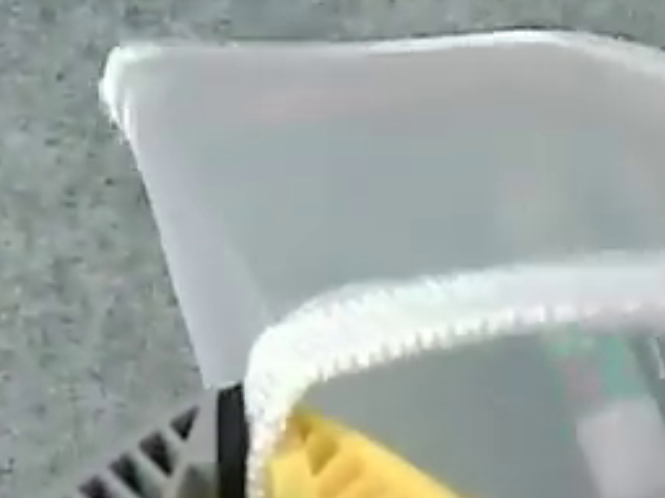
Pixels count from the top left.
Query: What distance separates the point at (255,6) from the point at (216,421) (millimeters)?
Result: Just about 222 mm.
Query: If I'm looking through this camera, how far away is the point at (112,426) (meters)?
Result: Roughly 0.28 m from the viewpoint.
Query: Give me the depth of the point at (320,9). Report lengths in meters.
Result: 0.33 m or so.
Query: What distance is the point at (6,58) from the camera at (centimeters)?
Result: Around 33 cm.
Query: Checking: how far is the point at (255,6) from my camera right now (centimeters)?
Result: It's roughly 33 cm from the lens.
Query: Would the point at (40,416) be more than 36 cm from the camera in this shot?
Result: No
